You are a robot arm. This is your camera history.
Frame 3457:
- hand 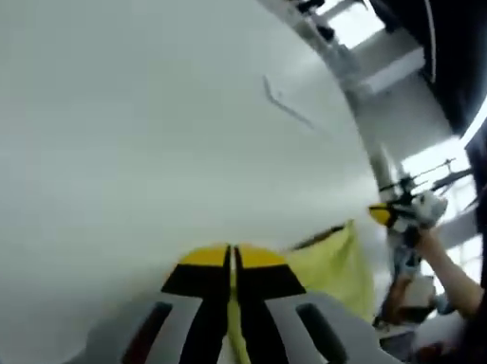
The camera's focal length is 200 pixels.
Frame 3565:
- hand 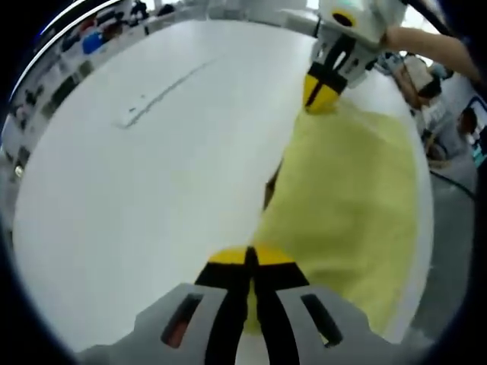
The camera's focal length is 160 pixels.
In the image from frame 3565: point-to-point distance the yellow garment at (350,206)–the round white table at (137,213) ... 8.9 inches
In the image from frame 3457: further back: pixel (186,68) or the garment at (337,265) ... The garment at (337,265)
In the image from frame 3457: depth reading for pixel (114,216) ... 4.6 inches
